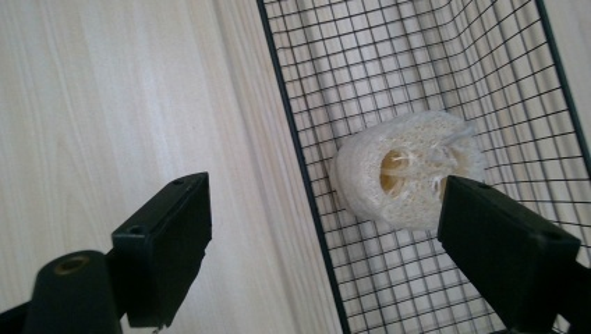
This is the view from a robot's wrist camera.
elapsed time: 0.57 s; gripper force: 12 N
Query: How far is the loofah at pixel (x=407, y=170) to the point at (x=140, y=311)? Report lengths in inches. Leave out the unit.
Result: 5.0
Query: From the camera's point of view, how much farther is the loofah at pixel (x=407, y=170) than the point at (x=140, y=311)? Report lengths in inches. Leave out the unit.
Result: 3.4
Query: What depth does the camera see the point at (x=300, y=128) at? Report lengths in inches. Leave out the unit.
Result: 9.2
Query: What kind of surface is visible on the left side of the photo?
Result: A light wood-grain surface.
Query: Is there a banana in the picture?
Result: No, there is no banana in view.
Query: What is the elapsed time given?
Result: 0.57 s
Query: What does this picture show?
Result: A pale, fibrous loofah-like object lies in a dark wire mesh basket on a light wood-grain surface, with black gripper fingers in view.
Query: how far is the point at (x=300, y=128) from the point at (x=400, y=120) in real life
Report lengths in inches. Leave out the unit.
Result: 3.8
